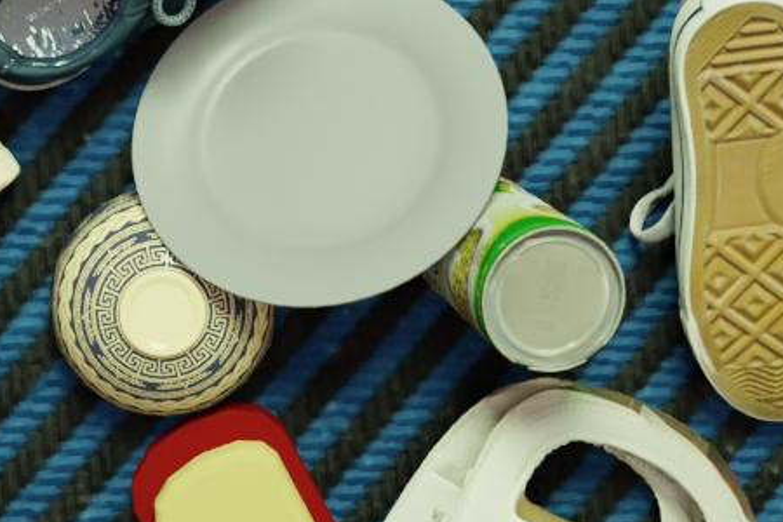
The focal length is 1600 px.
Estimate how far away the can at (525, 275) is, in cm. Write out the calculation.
Endpoints: (466, 232), (606, 344)
Actual span: about 8.3 cm
Span in the image = sqrt((606 - 466)^2 + (344 - 232)^2) = 179 px
Distance from the camera = focal length * actual span / span in the image = 1600 * 8.3 / 179 = 74.2 cm
